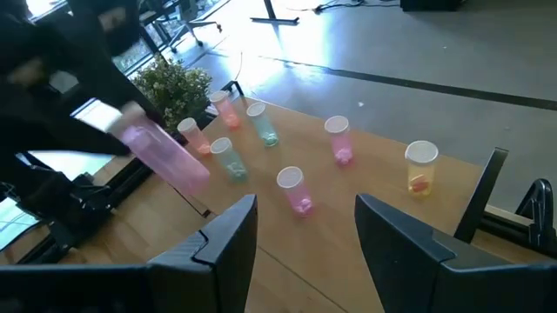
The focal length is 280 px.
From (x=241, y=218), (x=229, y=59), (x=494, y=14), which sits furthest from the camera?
(x=229, y=59)

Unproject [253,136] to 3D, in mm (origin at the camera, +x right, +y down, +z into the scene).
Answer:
(-47, -29, 431)

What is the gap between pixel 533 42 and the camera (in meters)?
1.78

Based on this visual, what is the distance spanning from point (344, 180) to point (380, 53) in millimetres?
2121

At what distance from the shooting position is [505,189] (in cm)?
123.6

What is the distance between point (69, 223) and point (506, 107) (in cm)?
194.9

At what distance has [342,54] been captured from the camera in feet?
7.58

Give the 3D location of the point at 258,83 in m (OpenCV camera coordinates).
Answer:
(-0.225, -0.620, 2.414)

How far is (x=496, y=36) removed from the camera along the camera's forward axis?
1.91 metres

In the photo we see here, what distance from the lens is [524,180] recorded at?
1237mm

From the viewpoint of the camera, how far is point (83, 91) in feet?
0.63

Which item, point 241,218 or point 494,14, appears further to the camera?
point 494,14

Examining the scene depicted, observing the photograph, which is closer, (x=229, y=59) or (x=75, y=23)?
(x=75, y=23)

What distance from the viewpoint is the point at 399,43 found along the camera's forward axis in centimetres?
218.7

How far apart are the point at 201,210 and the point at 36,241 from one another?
1.363 ft

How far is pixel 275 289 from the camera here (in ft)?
0.91

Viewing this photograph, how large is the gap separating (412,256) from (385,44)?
2465mm

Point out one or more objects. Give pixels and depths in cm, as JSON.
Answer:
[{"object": "pink bottle", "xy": [161, 158], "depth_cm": 17.1}]
